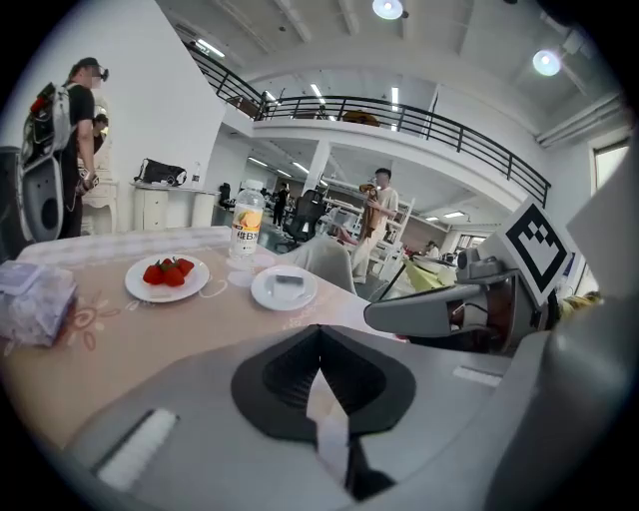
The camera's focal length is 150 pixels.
**Question:** Between the spot at pixel (440, 170) and the spot at pixel (264, 288), which is nearer the lens?
**Answer:** The spot at pixel (264, 288), it seems.

**Question:** Between the spot at pixel (238, 272) and the spot at pixel (396, 169), which is nearer the lens?
**Answer:** The spot at pixel (238, 272), it seems.

**Question:** Between the spot at pixel (265, 138) and the spot at pixel (214, 283), which is nearer the lens?
**Answer:** The spot at pixel (214, 283), it seems.

